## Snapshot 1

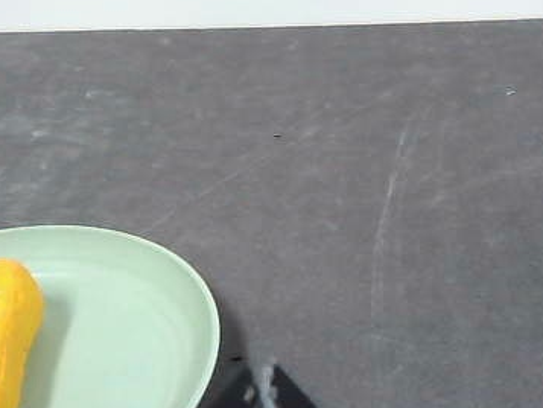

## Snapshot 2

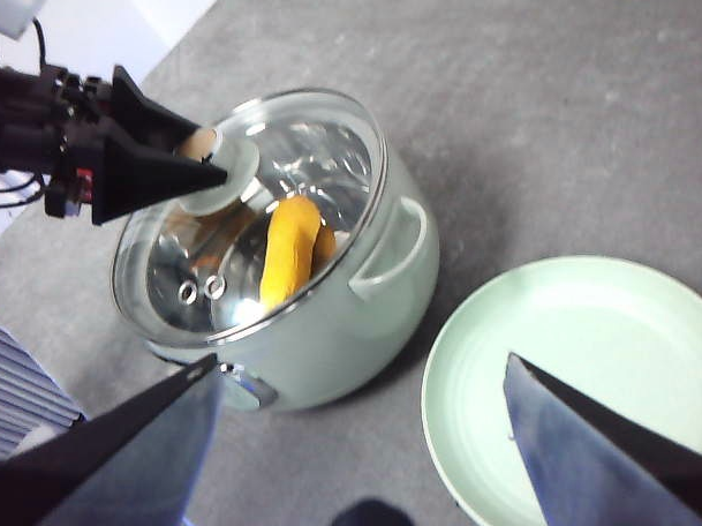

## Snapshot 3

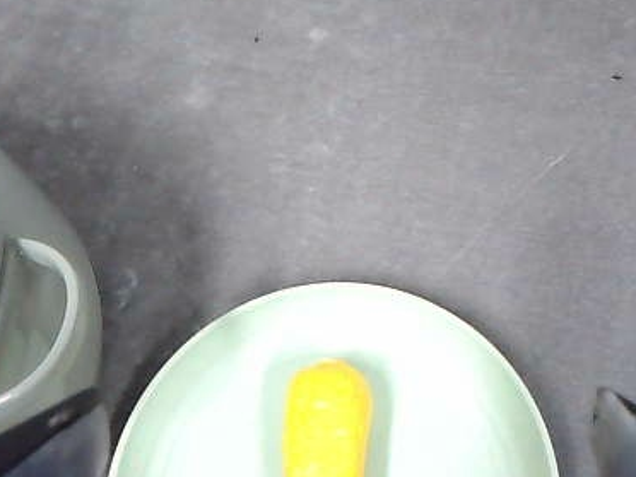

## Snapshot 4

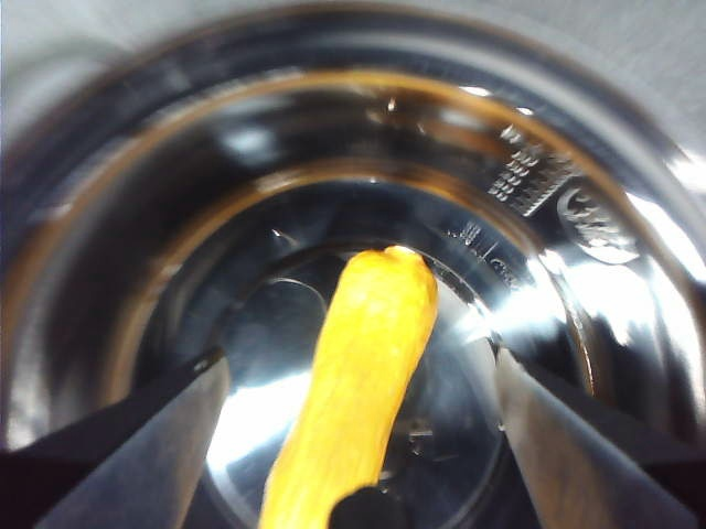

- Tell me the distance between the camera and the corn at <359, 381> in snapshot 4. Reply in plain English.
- The range from the camera to the corn at <359, 381> in snapshot 4 is 6.4 inches.
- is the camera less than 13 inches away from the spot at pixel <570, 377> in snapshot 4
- yes
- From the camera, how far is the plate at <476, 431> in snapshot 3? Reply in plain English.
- By my estimate, the plate at <476, 431> in snapshot 3 is 14.1 inches from the camera.
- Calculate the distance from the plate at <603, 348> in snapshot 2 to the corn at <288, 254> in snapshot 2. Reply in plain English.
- The straight-line distance between the plate at <603, 348> in snapshot 2 and the corn at <288, 254> in snapshot 2 is 9.7 inches.
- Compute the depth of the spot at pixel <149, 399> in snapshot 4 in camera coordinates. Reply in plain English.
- From where the picture was taken, the spot at pixel <149, 399> in snapshot 4 is about 3.9 inches away.
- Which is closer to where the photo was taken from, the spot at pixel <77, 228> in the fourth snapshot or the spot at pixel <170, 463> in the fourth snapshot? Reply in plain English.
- Looking at the spot at pixel <77, 228> in the fourth snapshot and the spot at pixel <170, 463> in the fourth snapshot, the camera sits closer to the spot at pixel <170, 463> in the fourth snapshot.
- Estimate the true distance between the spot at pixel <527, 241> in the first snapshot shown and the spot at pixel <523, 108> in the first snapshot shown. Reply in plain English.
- The 3D distance between the spot at pixel <527, 241> in the first snapshot shown and the spot at pixel <523, 108> in the first snapshot shown comes to 7.6 inches.
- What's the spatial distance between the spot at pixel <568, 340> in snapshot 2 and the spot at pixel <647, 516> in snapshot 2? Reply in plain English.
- Straight-line distance, the spot at pixel <568, 340> in snapshot 2 to the spot at pixel <647, 516> in snapshot 2: 12.3 inches.
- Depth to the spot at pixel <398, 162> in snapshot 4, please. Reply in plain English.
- The camera sees the spot at pixel <398, 162> in snapshot 4 at a depth of 8.3 inches.
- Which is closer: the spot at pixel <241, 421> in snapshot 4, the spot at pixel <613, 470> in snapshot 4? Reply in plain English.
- Between the spot at pixel <241, 421> in snapshot 4 and the spot at pixel <613, 470> in snapshot 4, the lens is nearest to the spot at pixel <613, 470> in snapshot 4.
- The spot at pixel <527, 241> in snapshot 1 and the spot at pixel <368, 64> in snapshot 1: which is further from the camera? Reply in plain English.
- Out of the spot at pixel <527, 241> in snapshot 1 and the spot at pixel <368, 64> in snapshot 1, the one further from the camera is the spot at pixel <368, 64> in snapshot 1.
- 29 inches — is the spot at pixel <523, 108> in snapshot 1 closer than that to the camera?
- yes
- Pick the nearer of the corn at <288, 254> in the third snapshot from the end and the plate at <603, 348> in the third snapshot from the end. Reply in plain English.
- Of the corn at <288, 254> in the third snapshot from the end and the plate at <603, 348> in the third snapshot from the end, nearest the camera position is the plate.
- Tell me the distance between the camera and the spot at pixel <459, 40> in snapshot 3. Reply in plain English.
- From where the picture was taken, the spot at pixel <459, 40> in snapshot 3 is about 19.1 inches away.
